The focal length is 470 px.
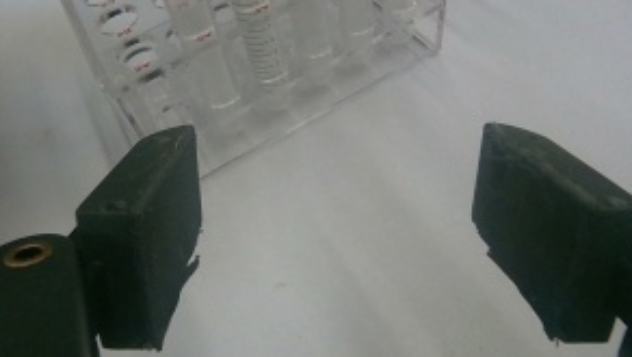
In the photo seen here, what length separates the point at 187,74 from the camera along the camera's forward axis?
17.7cm

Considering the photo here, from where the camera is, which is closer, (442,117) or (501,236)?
(501,236)

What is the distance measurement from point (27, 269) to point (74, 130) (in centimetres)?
21.1

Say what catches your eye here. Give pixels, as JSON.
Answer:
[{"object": "clear rack", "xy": [172, 74]}]

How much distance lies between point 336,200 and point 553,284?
12.9 centimetres

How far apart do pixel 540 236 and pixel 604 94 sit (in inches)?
6.76

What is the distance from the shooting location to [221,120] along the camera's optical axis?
208mm

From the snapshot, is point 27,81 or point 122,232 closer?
point 122,232

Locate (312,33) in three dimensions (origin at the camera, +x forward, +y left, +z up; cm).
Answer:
(19.9, 0.1, 6.2)

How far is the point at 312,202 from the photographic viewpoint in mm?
206

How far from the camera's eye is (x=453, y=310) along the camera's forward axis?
17.2 centimetres

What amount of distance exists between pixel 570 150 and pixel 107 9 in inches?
8.02

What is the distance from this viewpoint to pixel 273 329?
0.177 meters

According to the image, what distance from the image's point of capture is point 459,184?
201mm

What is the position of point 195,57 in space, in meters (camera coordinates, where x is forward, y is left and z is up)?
(0.172, 0.045, 0.045)

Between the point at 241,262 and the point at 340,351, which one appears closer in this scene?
the point at 340,351

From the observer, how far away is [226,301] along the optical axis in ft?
0.610

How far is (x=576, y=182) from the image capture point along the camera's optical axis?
0.249ft
